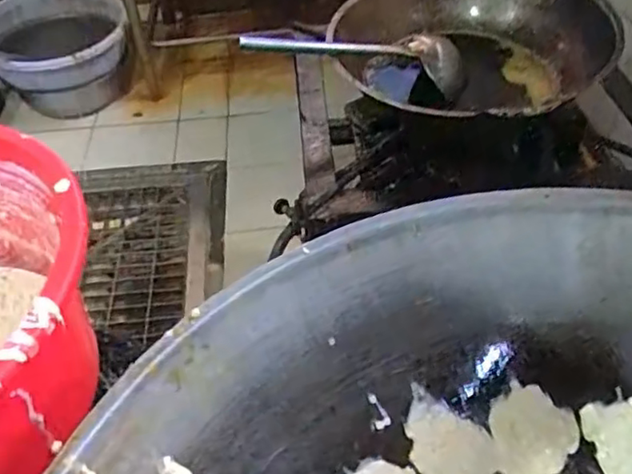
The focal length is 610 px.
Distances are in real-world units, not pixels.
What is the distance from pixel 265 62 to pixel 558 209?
195.2cm

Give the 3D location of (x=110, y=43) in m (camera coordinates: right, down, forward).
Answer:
(-0.669, -0.630, 1.995)

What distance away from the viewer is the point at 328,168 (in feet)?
3.350

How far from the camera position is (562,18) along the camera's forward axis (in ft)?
3.564

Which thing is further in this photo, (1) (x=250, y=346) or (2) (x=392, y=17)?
(2) (x=392, y=17)

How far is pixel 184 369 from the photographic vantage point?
489mm

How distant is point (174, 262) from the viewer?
1.725m

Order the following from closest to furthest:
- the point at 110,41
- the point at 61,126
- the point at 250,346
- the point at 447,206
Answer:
the point at 250,346
the point at 447,206
the point at 110,41
the point at 61,126

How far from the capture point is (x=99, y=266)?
177.0cm

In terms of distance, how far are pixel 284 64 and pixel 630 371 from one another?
1.960 meters

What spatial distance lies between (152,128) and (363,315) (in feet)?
6.007

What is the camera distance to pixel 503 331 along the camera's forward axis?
599mm

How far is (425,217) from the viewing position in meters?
0.573

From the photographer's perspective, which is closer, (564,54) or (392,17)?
(564,54)

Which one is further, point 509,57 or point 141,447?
point 509,57

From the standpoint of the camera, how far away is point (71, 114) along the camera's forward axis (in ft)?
7.540

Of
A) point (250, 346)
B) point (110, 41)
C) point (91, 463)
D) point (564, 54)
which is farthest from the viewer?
point (110, 41)

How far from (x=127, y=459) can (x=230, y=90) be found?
74.35 inches

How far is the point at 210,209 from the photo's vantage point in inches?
73.58

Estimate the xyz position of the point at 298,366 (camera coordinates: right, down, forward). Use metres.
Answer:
(-0.016, 0.116, 0.548)

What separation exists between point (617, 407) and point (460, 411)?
0.147 metres

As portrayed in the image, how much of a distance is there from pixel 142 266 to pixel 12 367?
1.352m

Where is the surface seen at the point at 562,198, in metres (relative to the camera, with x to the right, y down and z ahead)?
(0.229, -0.036, 0.569)
